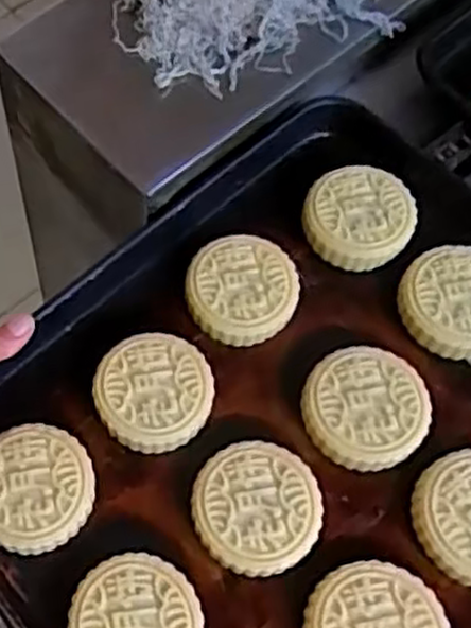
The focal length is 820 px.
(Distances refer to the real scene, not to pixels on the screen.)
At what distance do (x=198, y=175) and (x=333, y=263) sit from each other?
0.110m

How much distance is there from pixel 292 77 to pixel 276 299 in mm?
168

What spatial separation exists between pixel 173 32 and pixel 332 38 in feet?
0.391

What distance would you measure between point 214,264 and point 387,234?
0.117 m

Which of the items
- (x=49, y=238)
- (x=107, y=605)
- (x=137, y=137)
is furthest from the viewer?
(x=49, y=238)

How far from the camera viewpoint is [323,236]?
1.857 ft

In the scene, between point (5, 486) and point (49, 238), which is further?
point (49, 238)

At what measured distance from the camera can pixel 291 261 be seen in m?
0.567

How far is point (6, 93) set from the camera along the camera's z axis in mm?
612

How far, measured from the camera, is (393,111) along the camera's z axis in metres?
0.693

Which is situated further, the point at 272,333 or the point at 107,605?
the point at 272,333

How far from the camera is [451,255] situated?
0.566m

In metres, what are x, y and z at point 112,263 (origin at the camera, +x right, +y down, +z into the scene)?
(-0.083, -0.035, 0.541)

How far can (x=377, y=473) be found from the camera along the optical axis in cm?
52.6

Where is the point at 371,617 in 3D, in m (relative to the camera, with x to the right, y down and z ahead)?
(0.069, 0.159, 0.467)

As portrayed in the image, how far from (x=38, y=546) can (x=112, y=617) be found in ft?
0.189

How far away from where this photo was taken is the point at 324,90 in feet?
2.019

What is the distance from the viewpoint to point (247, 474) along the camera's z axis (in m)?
0.492

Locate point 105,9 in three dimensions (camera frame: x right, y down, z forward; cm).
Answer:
(-9.8, -23.3, 60.0)

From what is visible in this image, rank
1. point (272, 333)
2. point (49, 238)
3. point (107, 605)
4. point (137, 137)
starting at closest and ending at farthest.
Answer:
1. point (107, 605)
2. point (272, 333)
3. point (137, 137)
4. point (49, 238)

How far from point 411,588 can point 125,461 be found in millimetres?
174

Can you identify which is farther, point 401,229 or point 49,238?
point 49,238

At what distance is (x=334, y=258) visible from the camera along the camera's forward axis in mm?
573
